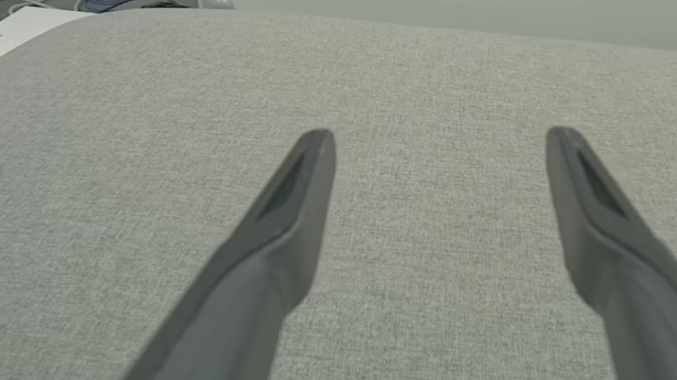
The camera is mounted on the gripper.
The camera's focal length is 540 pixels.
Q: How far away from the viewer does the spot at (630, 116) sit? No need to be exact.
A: 310 mm
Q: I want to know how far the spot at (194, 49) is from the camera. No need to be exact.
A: 394 mm
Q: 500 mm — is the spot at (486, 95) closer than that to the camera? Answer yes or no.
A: yes
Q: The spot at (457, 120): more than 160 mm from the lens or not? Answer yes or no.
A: yes
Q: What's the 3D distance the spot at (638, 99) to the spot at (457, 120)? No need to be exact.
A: 128 mm
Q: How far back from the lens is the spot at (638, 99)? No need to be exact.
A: 324 mm
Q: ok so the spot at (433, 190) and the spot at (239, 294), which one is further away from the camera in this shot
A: the spot at (433, 190)
